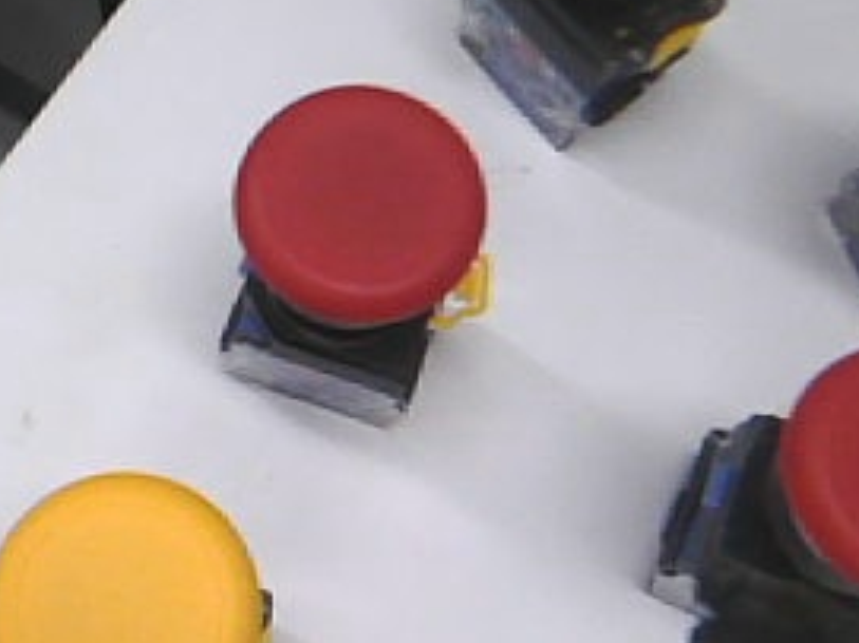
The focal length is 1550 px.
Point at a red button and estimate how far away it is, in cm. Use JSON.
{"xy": [359, 185], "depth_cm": 23.1}
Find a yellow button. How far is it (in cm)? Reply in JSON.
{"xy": [118, 603], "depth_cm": 21.1}
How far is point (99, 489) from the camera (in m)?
0.22
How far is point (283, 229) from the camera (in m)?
0.23
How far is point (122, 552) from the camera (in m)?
0.21
